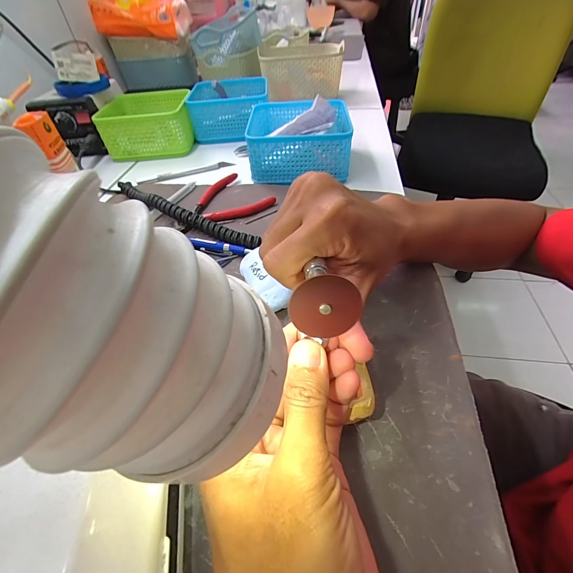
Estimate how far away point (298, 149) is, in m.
0.374
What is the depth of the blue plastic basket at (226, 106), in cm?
52.4
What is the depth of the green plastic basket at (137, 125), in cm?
49.4
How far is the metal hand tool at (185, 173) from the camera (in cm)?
43.6
